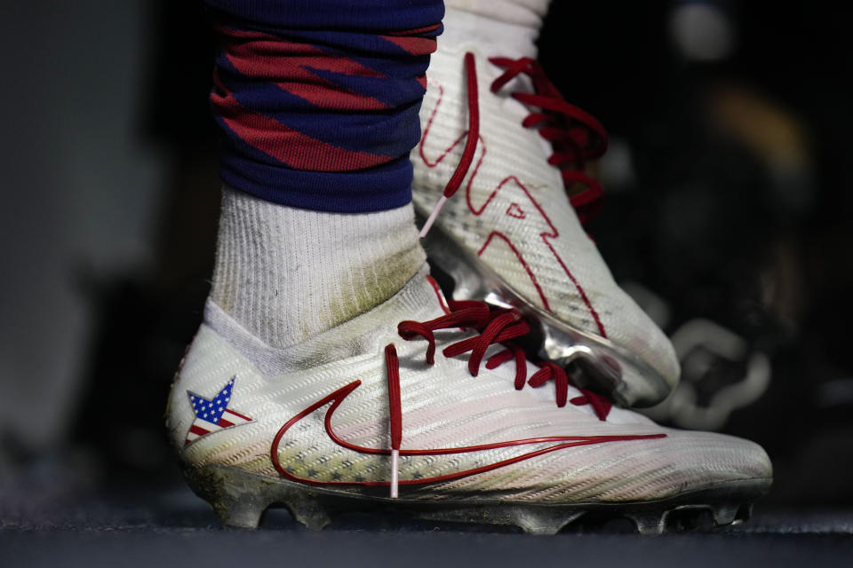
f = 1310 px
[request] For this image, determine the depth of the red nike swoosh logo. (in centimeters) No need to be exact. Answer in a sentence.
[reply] Seen from the camera, the red nike swoosh logo lies at a depth of 62 cm.
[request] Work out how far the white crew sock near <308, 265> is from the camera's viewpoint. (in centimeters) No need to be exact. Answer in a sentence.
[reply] The camera sees the white crew sock near <308, 265> at a depth of 62 cm.
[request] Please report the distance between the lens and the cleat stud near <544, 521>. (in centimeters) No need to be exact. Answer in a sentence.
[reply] Relative to the camera, the cleat stud near <544, 521> sits at a depth of 62 cm.
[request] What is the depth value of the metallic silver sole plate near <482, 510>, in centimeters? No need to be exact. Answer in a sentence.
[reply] In this image, the depth of the metallic silver sole plate near <482, 510> is roughly 63 cm.
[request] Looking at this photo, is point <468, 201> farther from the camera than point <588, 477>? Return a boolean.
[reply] true
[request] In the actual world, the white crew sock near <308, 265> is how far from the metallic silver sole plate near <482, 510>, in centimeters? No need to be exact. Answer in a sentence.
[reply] Measured in 3D, the distance from the white crew sock near <308, 265> to the metallic silver sole plate near <482, 510> is 14 cm.
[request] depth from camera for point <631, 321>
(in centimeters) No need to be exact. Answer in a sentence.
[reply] Looking through the camera, point <631, 321> is about 74 cm away.
